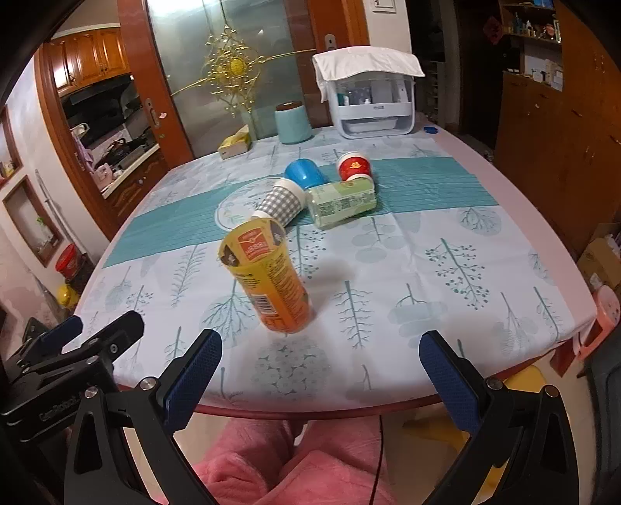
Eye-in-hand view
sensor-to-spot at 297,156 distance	67.4 cm.
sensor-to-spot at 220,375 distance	26.5 cm.
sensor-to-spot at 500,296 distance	27.5 cm.
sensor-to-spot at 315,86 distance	79.4 cm.
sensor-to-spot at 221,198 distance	57.6 cm.
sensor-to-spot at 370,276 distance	33.6 cm.
